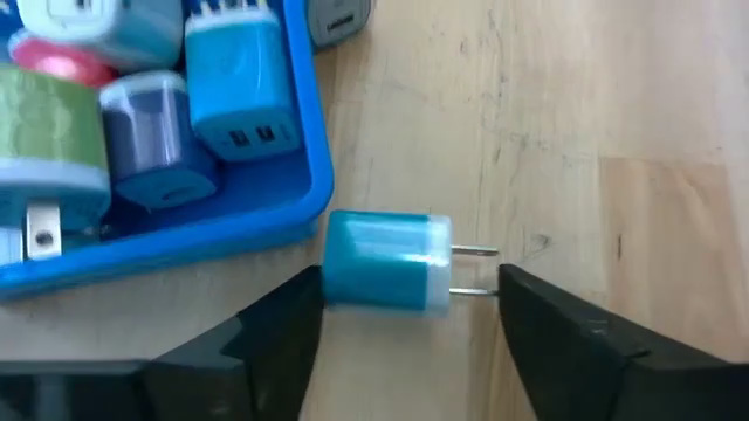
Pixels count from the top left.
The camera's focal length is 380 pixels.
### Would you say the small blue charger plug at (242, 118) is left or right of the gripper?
left

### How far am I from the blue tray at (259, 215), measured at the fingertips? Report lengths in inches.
~2 in

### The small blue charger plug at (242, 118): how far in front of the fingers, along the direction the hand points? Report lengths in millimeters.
~26 mm

